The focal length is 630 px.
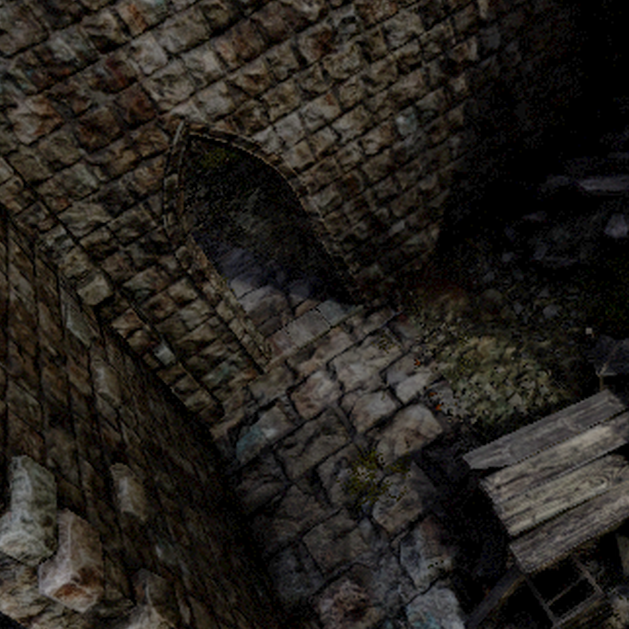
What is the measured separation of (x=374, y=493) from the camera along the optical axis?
834 centimetres

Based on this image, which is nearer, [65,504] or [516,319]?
[65,504]

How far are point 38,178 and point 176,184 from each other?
1584 millimetres

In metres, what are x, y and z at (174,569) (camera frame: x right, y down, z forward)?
(-1.22, 2.36, 6.00)

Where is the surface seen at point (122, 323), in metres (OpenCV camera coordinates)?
(-2.56, 0.14, 9.23)

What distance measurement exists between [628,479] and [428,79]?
6.26 metres

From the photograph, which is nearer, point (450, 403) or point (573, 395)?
point (573, 395)

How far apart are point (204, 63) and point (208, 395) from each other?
16.2 feet

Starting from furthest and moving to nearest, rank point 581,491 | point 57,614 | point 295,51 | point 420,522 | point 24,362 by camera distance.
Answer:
point 295,51 > point 420,522 > point 581,491 > point 24,362 > point 57,614

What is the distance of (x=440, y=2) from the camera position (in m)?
8.66

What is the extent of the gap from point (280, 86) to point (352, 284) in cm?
345

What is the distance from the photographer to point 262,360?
10.8 metres

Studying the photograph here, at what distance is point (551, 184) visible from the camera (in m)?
9.64

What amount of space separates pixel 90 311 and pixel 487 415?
5436 mm

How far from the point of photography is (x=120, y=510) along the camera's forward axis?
19.2 feet

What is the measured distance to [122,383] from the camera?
8107mm

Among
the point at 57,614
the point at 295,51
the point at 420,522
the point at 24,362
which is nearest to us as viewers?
the point at 57,614

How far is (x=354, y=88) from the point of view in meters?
8.93

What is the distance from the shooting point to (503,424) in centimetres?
818

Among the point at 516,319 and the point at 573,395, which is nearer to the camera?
the point at 573,395

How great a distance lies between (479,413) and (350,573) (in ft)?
8.91

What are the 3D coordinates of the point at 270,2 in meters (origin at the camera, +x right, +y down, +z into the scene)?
(-0.46, -3.85, 8.02)

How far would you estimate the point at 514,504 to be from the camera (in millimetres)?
6396
